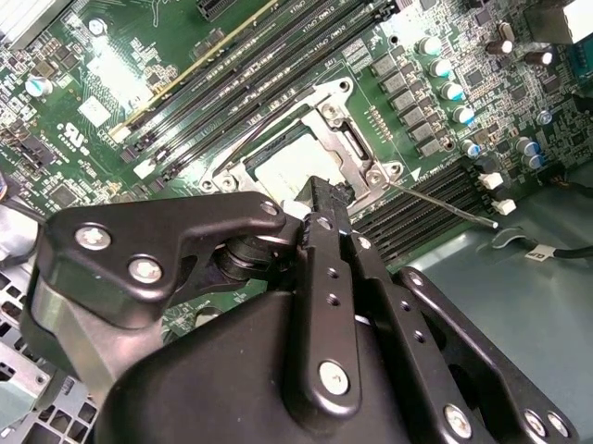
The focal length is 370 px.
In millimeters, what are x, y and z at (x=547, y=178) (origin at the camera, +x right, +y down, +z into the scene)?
(151, -25, 217)

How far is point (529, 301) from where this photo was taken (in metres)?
0.177

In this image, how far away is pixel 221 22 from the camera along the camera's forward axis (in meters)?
0.176

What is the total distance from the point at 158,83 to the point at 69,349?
15.4 centimetres

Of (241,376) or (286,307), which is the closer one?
(241,376)

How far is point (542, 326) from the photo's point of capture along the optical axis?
0.539ft

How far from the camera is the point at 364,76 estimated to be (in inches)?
7.42

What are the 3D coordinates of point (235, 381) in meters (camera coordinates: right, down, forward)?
(-0.010, 0.028, 0.064)

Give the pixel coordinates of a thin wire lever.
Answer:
(457,210)

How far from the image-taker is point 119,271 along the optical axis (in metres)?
0.068

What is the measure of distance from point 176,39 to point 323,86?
0.076 m

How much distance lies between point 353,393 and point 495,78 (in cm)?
18.9

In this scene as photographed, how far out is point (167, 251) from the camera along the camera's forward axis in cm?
7.8

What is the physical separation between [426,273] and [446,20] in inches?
5.66

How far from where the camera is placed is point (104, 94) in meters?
0.190

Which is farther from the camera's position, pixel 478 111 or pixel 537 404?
pixel 478 111

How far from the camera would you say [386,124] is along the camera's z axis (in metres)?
0.200

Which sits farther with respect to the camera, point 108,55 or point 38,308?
point 108,55
